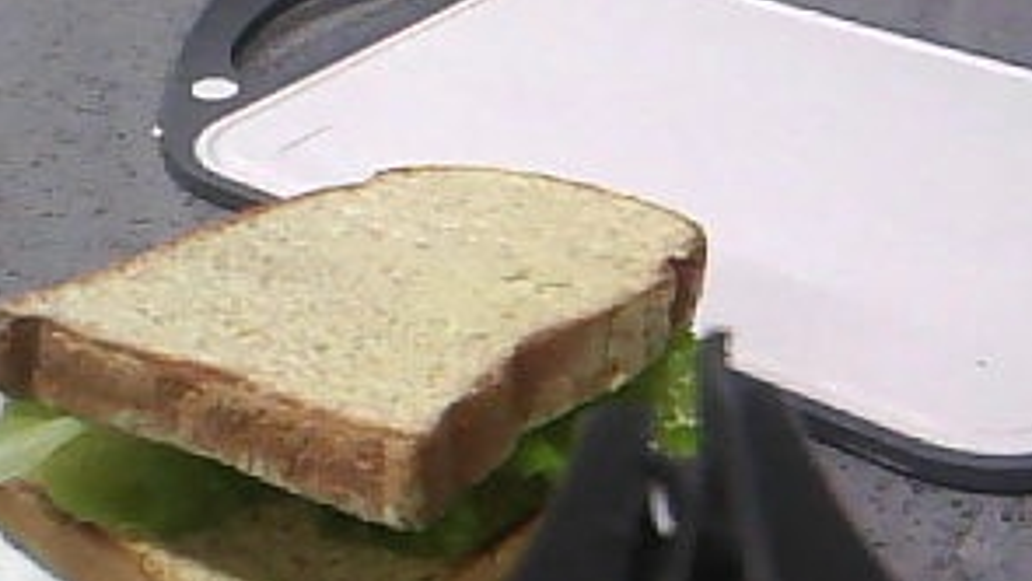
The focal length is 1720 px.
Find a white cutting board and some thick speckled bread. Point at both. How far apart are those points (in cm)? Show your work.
White cutting board: pixel (967, 250), depth ≈ 52.2 cm
Thick speckled bread: pixel (355, 344), depth ≈ 34.7 cm
Gap across the image ≈ 15.5 cm
Depth gap = 52.2 - 34.7 = 17.5 cm
Straight-line distance = √(gap across the image² + depth gap²) = √(15.5² + 17.5²) = 23.4 cm
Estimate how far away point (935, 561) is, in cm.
40.4
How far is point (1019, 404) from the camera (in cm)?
45.0
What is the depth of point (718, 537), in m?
0.093
